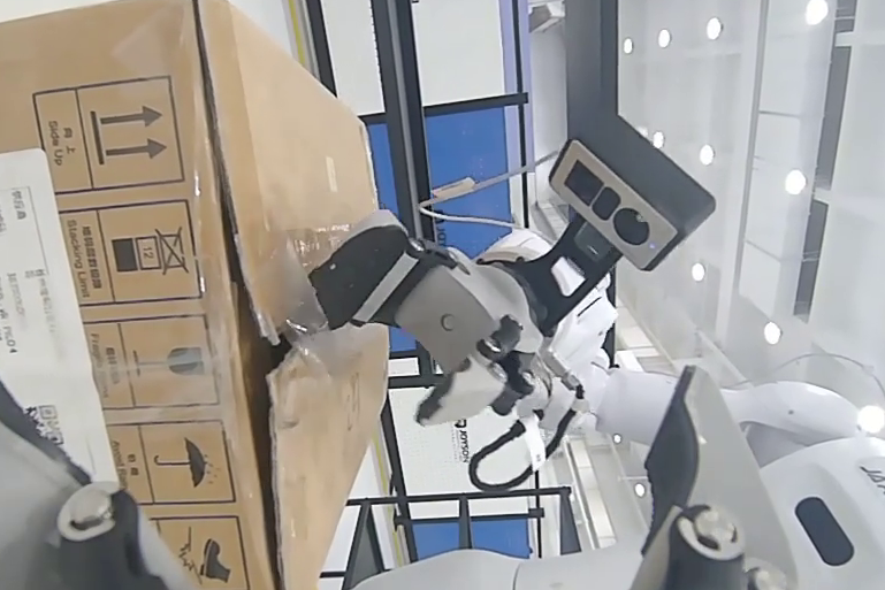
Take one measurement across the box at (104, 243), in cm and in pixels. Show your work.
Physical span ≈ 18.6 cm
Opposite edges: (52, 15), (176, 552)
Span in pixels = √((176 − 52)² + (552 − 15)²) = 551 px
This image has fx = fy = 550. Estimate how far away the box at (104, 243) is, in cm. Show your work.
Depth = focal length × physical span / span in pixels = 550 × 18.6 / 551 = 18.6 cm
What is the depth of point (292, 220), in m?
0.23
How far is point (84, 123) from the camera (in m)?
0.17
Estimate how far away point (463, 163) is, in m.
2.92
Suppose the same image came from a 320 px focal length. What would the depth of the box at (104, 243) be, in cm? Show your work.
Depth = focal length × physical span / span in pixels = 320 × 18.6 / 551 = 10.8 cm
